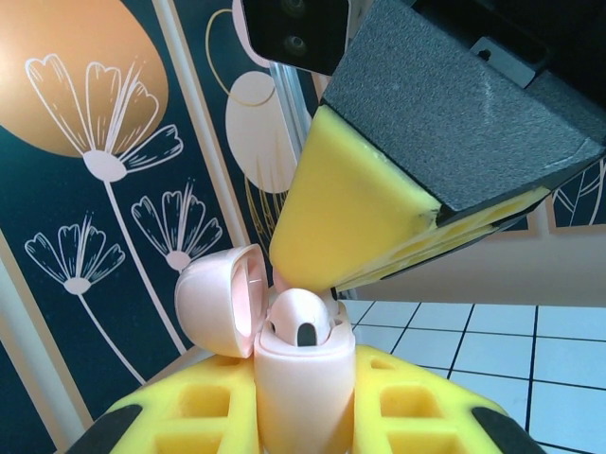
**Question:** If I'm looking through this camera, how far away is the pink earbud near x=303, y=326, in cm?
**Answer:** About 7.0 centimeters.

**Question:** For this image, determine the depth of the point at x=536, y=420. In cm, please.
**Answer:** About 42.0 centimeters.

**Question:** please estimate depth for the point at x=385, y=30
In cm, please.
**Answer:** About 7.8 centimeters.

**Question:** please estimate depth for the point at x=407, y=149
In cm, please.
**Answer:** About 7.1 centimeters.

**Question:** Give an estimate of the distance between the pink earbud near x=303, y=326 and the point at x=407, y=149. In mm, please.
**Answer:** About 39 millimeters.

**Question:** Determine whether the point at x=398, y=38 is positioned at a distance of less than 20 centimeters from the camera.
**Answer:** Yes.

